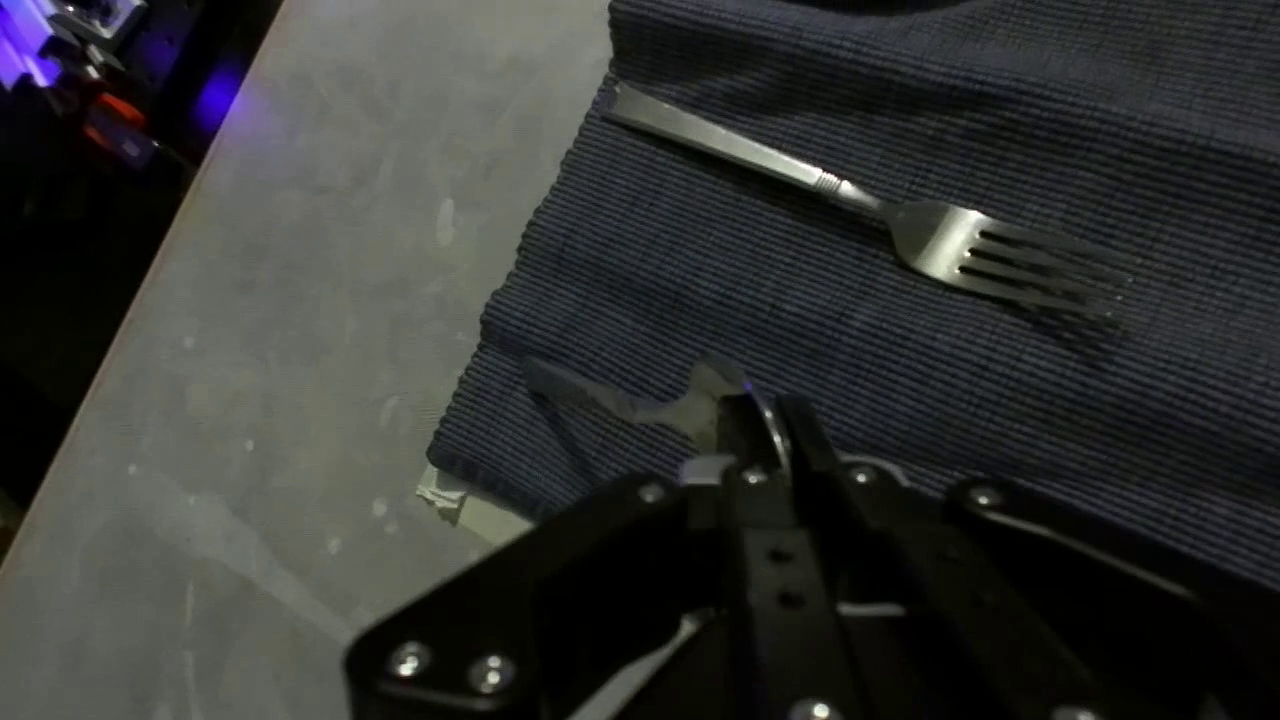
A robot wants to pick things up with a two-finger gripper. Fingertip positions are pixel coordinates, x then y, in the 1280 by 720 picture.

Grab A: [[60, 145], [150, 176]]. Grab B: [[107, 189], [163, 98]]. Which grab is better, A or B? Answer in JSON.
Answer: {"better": "B", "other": "finger_hits_object"}

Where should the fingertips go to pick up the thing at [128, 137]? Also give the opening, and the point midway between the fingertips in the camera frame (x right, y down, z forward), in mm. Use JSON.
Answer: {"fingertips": [[114, 172], [144, 114]], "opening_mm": 37, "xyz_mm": [-286, -124, 412]}

